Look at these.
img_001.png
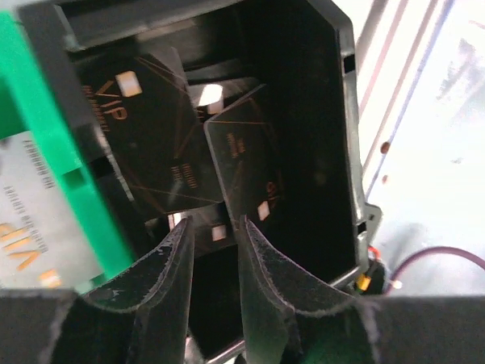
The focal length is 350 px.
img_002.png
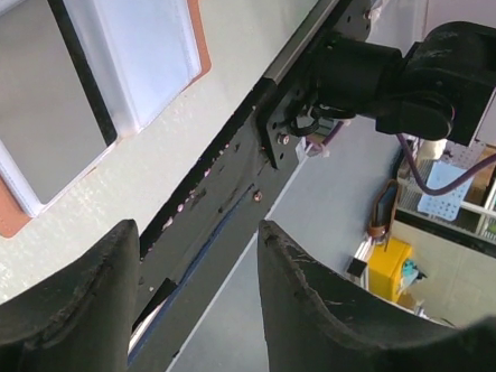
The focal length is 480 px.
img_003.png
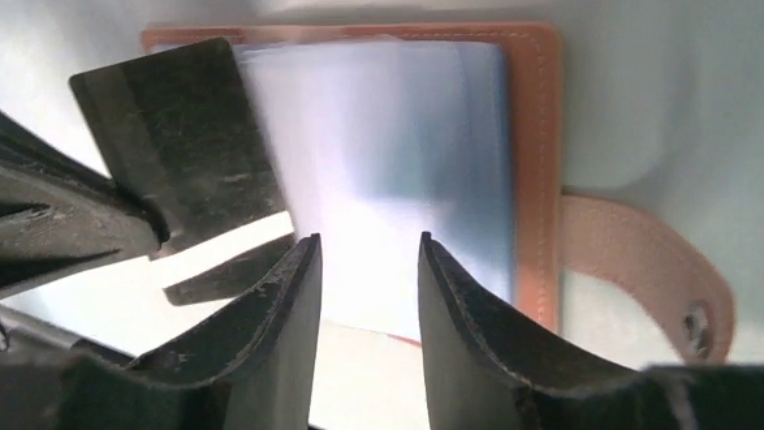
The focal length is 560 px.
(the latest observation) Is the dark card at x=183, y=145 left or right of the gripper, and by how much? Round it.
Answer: 0.06 m left
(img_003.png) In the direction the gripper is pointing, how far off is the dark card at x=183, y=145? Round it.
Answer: ~0.04 m
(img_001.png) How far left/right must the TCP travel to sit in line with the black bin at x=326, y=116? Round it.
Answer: 0.05 m right
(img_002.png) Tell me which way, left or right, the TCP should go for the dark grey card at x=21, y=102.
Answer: left
